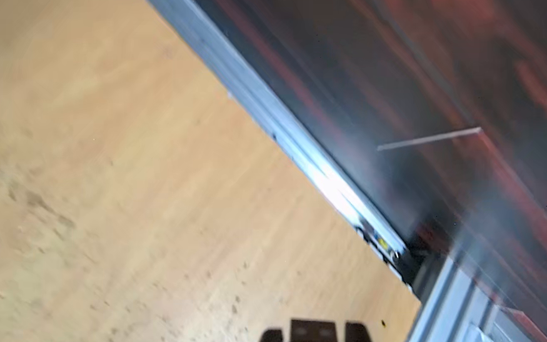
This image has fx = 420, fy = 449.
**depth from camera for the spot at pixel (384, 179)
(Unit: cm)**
About 38.0 centimetres from the camera.

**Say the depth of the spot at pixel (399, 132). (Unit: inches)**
Depth: 12.5 inches.

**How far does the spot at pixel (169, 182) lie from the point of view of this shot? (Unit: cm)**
32.0 centimetres.

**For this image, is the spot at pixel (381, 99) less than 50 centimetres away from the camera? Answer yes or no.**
yes

